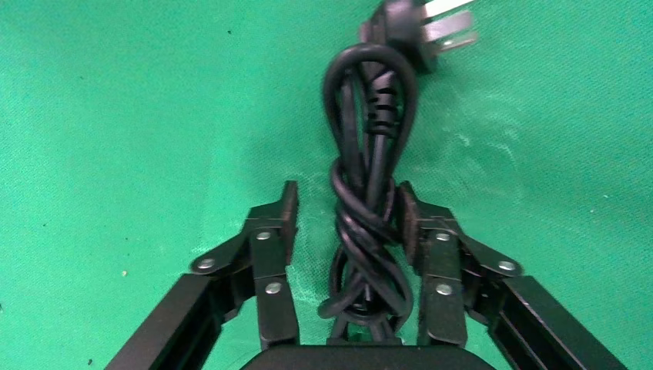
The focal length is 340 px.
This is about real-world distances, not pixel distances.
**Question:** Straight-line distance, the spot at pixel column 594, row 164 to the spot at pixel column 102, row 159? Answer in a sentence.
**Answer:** They're about 23.1cm apart.

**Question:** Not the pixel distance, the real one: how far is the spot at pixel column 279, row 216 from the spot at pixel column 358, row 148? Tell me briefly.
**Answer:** Roughly 4.3cm.

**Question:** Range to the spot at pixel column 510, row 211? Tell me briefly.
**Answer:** Approximately 14.2cm.

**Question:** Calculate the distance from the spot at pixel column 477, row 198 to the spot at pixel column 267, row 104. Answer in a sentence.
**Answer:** It's about 10.3cm.

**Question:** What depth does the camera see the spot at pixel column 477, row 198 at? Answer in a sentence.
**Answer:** Its depth is about 14.4cm.

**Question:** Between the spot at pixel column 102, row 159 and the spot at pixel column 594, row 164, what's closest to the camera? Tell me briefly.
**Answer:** Should be the spot at pixel column 594, row 164.

